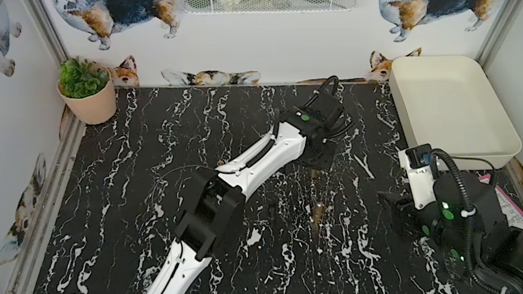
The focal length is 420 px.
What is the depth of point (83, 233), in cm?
94.5
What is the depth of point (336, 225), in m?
0.955
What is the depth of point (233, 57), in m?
1.220
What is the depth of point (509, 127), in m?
1.046
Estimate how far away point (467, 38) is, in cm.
115.9
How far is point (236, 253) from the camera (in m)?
0.913
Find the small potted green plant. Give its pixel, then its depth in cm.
(87, 88), 105.2 cm
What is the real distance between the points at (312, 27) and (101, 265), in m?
0.776
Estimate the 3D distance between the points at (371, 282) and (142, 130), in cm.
69.1
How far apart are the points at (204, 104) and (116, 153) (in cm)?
27.5
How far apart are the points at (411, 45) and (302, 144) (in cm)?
61.9
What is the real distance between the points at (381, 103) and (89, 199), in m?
0.824
